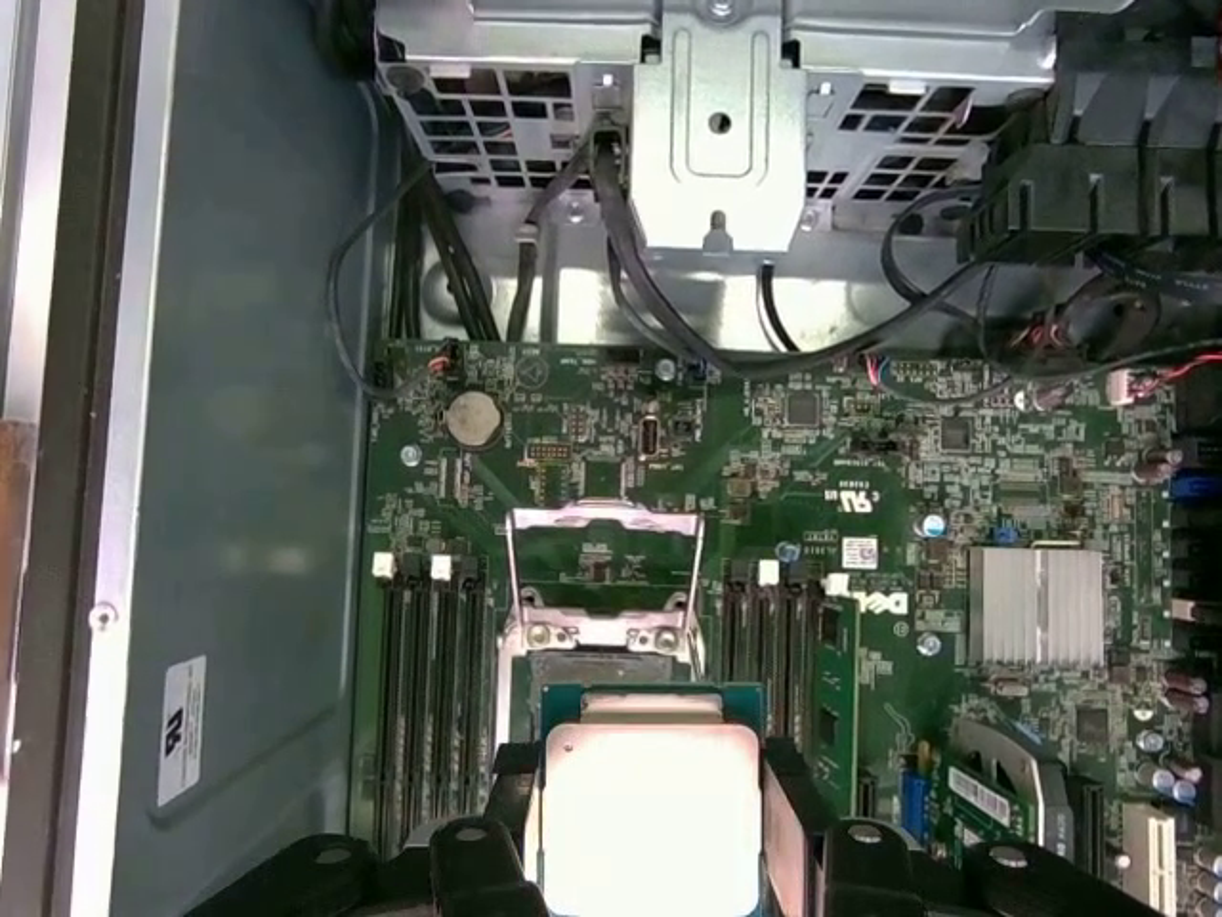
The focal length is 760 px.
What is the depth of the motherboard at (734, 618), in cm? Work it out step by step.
Actual size: about 30.1 cm
Endpoints: (359, 598), (1171, 642)
Size in the image = sqrt((1171 - 359)^2 + (642 - 598)^2) = 813 px
Depth = focal length * actual size / size in the image = 760 * 30.1 / 813 = 28.1 cm
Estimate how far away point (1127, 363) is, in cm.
28.4
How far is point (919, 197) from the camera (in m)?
0.292
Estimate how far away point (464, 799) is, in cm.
27.3
